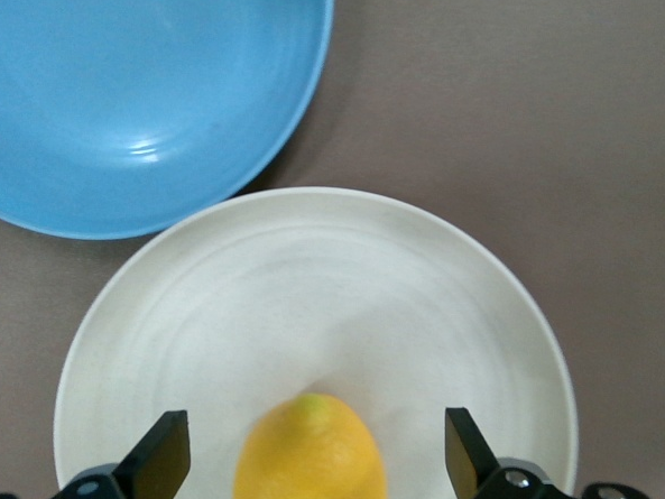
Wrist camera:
point (479, 364) distance from viewpoint - 7.6 inches.
the lemon located at (312, 462) compared to point (264, 344), nearer - The lemon located at (312, 462).
distance from the lemon located at (312, 462) to point (479, 364) - 3.3 inches.
camera range to point (460, 467) - 4.9 inches.
depth of point (173, 322) - 7.8 inches.
depth reading for point (428, 357) - 7.8 inches.
